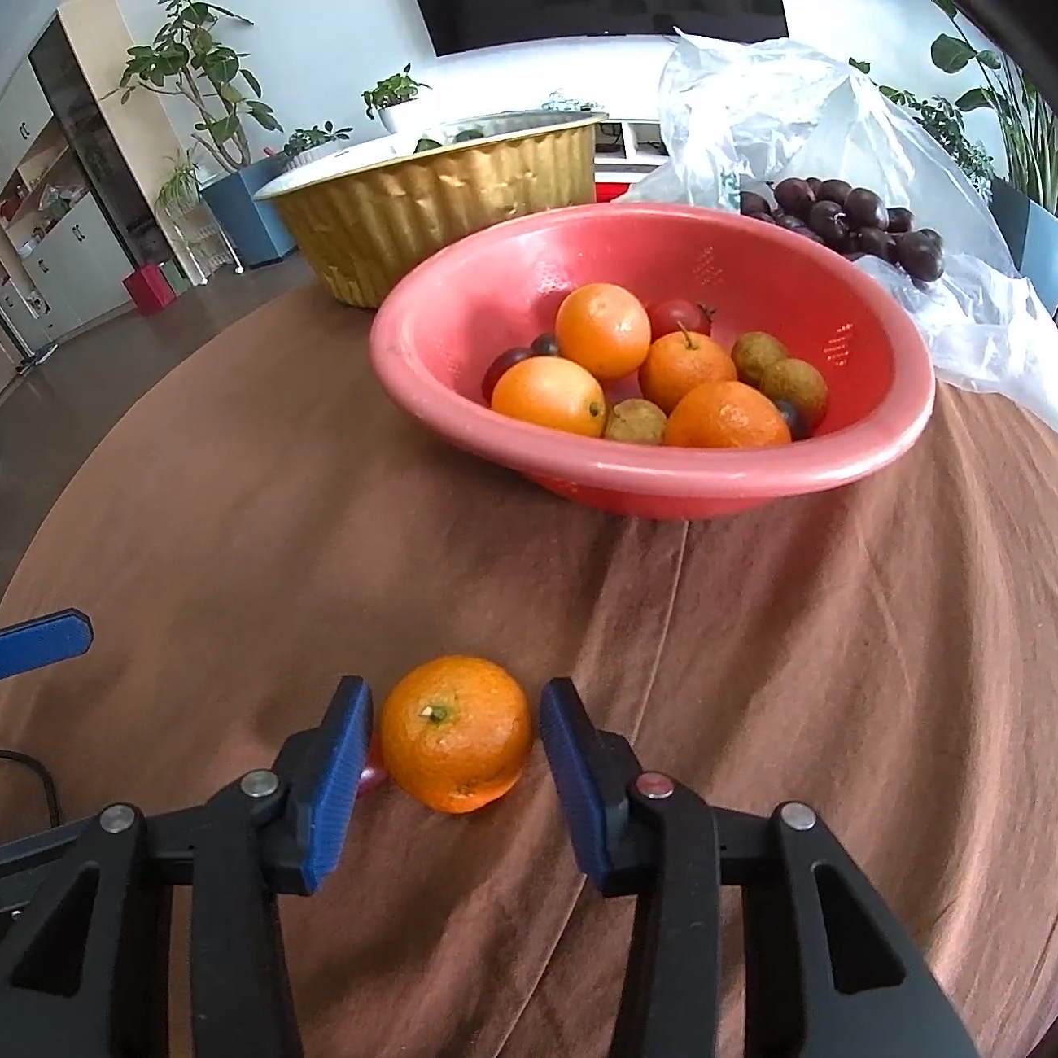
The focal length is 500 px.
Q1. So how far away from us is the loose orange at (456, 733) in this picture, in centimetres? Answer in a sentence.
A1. The camera is separated from the loose orange at (456, 733) by 10.4 centimeters.

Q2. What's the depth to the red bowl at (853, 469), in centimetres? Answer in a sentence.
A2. The red bowl at (853, 469) has a depth from the camera of 8.0 centimeters.

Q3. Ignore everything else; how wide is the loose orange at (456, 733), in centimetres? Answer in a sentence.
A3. Measured across, the loose orange at (456, 733) comes to 3.7 centimeters.

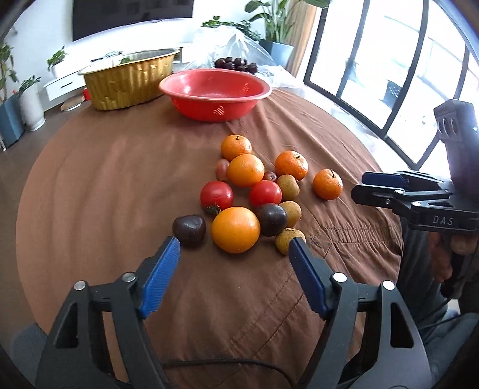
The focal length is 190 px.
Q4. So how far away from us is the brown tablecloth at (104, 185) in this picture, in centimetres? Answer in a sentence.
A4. The camera is separated from the brown tablecloth at (104, 185) by 18.1 centimeters.

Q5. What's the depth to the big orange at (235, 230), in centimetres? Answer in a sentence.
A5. The big orange at (235, 230) has a depth from the camera of 13.8 centimeters.

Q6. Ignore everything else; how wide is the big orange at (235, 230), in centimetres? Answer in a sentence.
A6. Measured across, the big orange at (235, 230) comes to 4.0 centimeters.

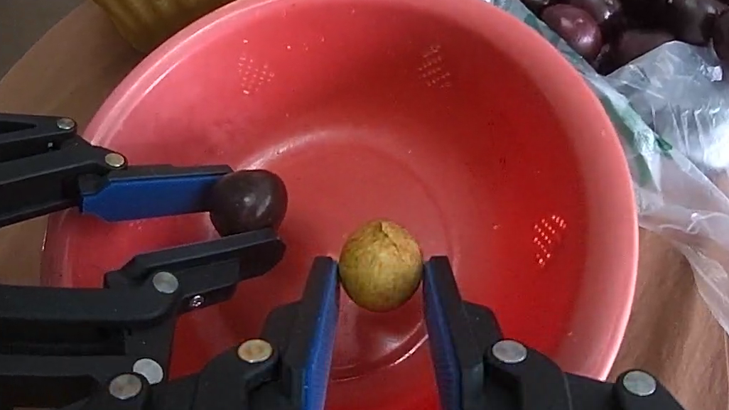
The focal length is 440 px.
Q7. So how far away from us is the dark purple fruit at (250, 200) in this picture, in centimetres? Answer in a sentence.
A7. The camera is separated from the dark purple fruit at (250, 200) by 14.0 centimeters.

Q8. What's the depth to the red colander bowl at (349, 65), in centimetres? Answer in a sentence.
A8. The red colander bowl at (349, 65) has a depth from the camera of 18.1 centimeters.

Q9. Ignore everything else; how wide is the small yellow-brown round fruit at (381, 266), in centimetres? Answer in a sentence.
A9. Measured across, the small yellow-brown round fruit at (381, 266) comes to 2.4 centimeters.

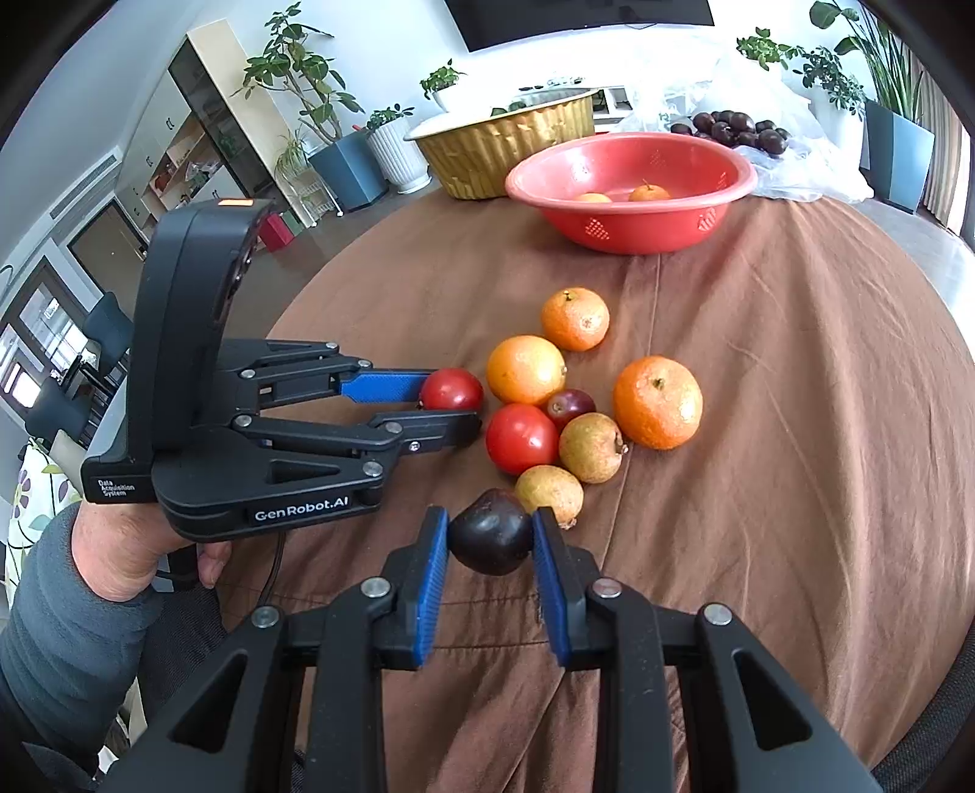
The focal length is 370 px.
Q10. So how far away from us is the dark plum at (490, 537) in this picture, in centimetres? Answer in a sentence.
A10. The camera is separated from the dark plum at (490, 537) by 10.8 centimeters.

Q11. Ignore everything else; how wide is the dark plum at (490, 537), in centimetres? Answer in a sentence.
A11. Measured across, the dark plum at (490, 537) comes to 2.6 centimeters.

